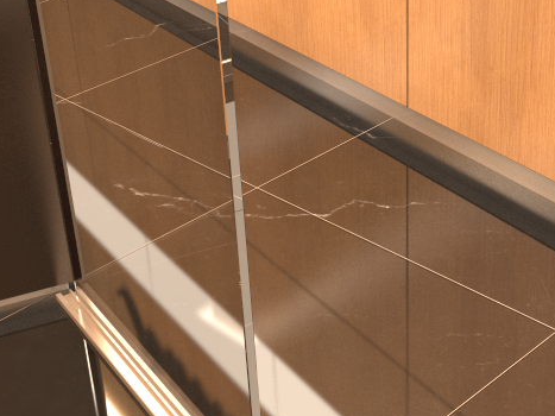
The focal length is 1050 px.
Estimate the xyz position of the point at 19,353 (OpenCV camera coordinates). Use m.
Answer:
(-0.61, 0.35, 2.49)

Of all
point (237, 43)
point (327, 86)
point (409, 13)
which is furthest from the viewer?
point (237, 43)

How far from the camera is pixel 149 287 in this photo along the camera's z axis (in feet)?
7.09

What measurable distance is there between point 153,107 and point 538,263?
1.28 m

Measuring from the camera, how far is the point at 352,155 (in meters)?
3.26

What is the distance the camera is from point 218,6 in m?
1.52

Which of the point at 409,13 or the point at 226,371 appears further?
the point at 409,13

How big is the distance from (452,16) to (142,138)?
1.34 m

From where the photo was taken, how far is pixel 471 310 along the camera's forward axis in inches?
101

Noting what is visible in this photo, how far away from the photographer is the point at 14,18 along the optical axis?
2.28 metres

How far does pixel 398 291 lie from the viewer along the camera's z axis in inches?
104

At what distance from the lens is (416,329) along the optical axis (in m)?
2.51

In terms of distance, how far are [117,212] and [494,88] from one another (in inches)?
48.5

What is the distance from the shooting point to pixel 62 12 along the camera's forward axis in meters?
2.08

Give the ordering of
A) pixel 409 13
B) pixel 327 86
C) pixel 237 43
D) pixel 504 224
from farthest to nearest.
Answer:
pixel 237 43 → pixel 327 86 → pixel 409 13 → pixel 504 224

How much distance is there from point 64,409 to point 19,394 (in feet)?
0.42

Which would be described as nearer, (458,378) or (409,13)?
(458,378)

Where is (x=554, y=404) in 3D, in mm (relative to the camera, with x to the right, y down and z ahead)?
(570, 405, 2274)

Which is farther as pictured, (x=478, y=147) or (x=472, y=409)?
(x=478, y=147)

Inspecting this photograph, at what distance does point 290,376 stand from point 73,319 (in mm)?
579

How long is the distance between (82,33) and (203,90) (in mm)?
490

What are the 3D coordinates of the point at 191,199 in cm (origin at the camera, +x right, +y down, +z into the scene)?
(-15, -2, 182)

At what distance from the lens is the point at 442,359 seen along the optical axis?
241cm
